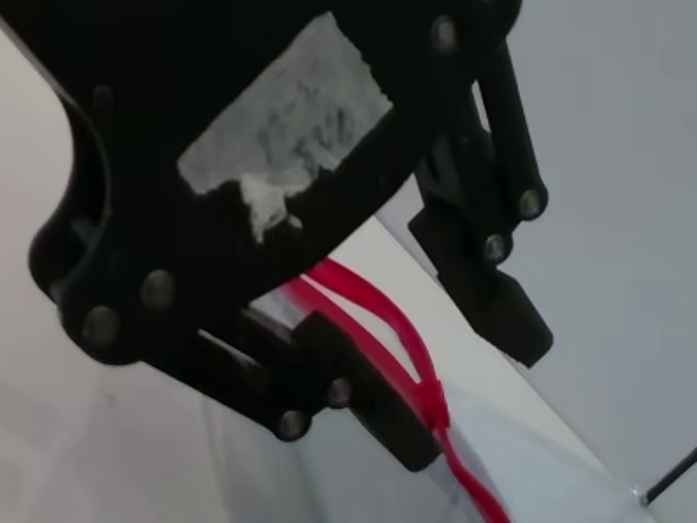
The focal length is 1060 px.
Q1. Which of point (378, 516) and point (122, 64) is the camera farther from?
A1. point (378, 516)

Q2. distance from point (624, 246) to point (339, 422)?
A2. 144 mm

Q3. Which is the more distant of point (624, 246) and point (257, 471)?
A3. point (624, 246)

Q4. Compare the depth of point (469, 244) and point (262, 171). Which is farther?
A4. point (469, 244)

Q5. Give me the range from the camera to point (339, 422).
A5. 409 mm

